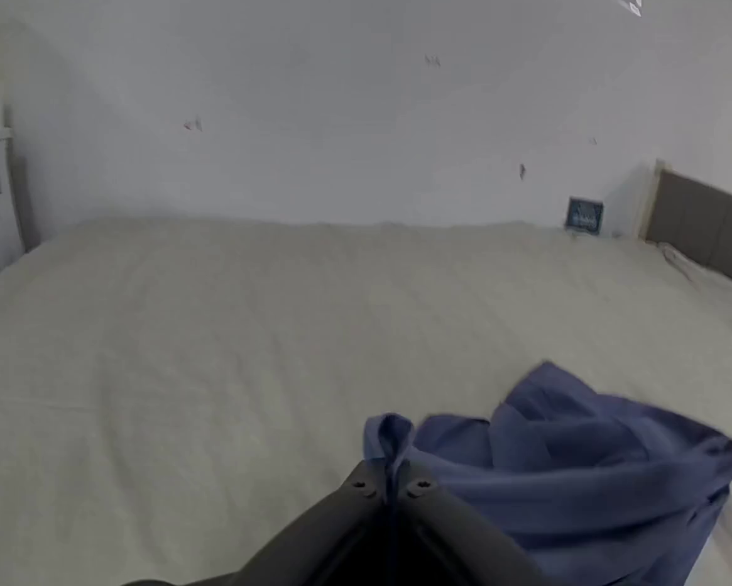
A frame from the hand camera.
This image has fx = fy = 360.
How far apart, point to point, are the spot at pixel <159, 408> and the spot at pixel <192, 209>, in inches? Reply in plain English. The direct distance between the spot at pixel <159, 408> and the spot at pixel <192, 209> works out to 30.0 inches.
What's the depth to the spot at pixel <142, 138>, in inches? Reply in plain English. The spot at pixel <142, 138> is at a depth of 31.7 inches.
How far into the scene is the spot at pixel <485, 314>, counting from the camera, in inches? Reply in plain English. The estimated depth of the spot at pixel <485, 314> from the camera is 20.5 inches.
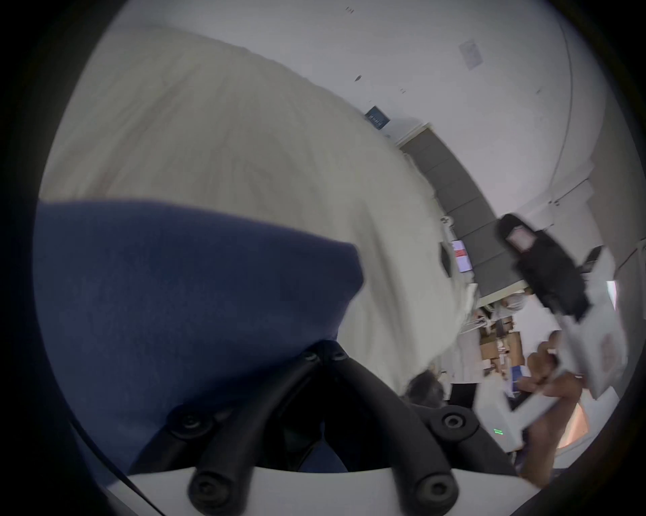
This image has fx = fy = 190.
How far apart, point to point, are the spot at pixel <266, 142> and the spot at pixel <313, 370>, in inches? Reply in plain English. The direct distance between the spot at pixel <266, 142> and the spot at pixel <313, 370> works out to 9.4 inches.
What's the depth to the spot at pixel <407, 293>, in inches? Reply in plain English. The spot at pixel <407, 293> is at a depth of 11.4 inches.
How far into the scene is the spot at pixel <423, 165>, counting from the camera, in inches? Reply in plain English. The estimated depth of the spot at pixel <423, 165> from the camera is 39.7 inches.
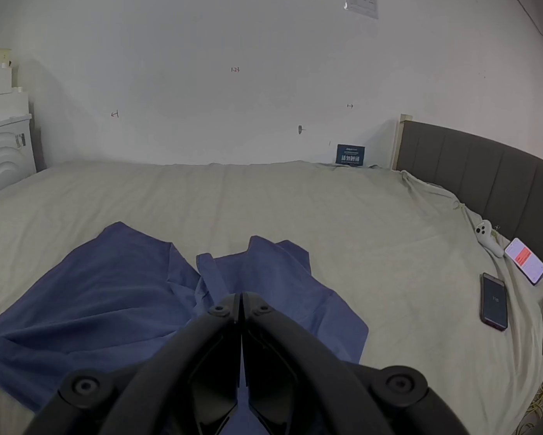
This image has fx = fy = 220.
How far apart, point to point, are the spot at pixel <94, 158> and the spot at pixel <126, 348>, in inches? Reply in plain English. The direct distance between the spot at pixel <94, 158> and the spot at pixel <126, 348> works out to 47.1 inches.
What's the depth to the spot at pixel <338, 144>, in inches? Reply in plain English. The spot at pixel <338, 144> is at a depth of 44.3 inches.
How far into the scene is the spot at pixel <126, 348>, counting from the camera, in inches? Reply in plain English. The estimated depth of the spot at pixel <126, 348> from the camera is 8.0 inches.
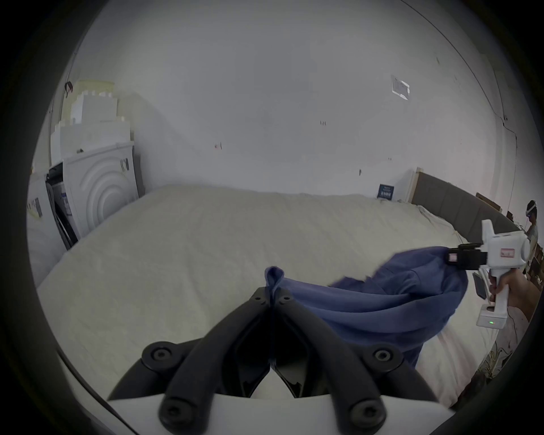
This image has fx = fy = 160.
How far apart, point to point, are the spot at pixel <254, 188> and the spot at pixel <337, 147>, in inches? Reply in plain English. The direct distance between the spot at pixel <254, 188> and the spot at pixel <337, 147> works out to 24.3 inches.
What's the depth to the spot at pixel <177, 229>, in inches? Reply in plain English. The spot at pixel <177, 229> is at a depth of 19.1 inches.
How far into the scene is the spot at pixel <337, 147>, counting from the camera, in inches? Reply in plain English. The estimated depth of the spot at pixel <337, 147> from the camera is 37.2 inches.
